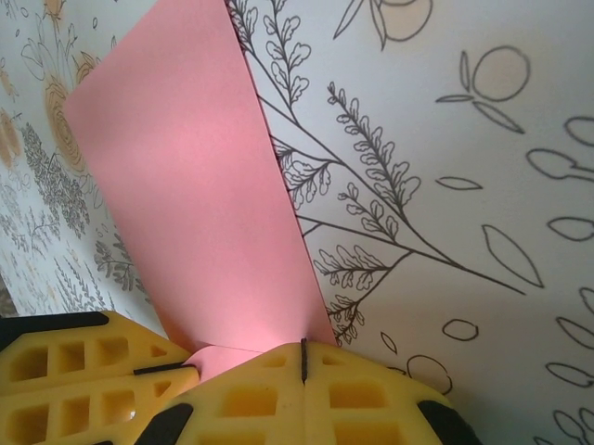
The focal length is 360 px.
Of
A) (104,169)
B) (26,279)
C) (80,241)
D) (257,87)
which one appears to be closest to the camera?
(257,87)

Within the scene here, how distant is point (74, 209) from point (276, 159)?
0.158m

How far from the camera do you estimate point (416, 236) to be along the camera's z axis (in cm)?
6.3

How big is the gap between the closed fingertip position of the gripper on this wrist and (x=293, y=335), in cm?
0.7

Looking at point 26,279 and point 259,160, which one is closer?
point 259,160

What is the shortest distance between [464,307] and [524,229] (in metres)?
0.017

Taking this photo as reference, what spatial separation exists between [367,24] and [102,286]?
0.200 m

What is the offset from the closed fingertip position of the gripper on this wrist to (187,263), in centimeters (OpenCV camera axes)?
(-3.9, -2.2, 2.8)

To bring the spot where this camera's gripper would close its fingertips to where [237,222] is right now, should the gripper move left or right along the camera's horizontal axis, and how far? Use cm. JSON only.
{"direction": "left", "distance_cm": 1.8}

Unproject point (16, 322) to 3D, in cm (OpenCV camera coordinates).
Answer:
(-9.5, 3.4, 12.0)

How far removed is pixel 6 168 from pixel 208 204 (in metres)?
0.261

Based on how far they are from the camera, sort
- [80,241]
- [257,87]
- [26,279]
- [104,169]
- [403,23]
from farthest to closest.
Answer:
[26,279] → [80,241] → [104,169] → [257,87] → [403,23]

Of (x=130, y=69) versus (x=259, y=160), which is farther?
(x=130, y=69)

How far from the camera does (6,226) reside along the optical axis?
35.7cm

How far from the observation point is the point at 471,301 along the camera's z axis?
60mm

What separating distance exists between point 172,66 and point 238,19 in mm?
27

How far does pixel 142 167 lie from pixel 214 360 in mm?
73

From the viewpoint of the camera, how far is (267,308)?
0.100 metres

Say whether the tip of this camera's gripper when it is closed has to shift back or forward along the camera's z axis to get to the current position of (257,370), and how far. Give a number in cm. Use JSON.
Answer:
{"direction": "back", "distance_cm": 1.9}

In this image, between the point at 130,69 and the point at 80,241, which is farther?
the point at 80,241

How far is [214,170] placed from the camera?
0.095 metres

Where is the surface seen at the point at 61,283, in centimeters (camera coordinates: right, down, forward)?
(-18.1, 4.6, 27.2)

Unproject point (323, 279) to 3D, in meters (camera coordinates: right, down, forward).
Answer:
(0.005, 0.013, 0.082)

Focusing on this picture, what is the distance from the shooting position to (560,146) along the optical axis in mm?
46

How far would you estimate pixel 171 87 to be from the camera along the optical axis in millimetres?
96

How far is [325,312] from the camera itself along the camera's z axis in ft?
0.279

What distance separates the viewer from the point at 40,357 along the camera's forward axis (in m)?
0.119
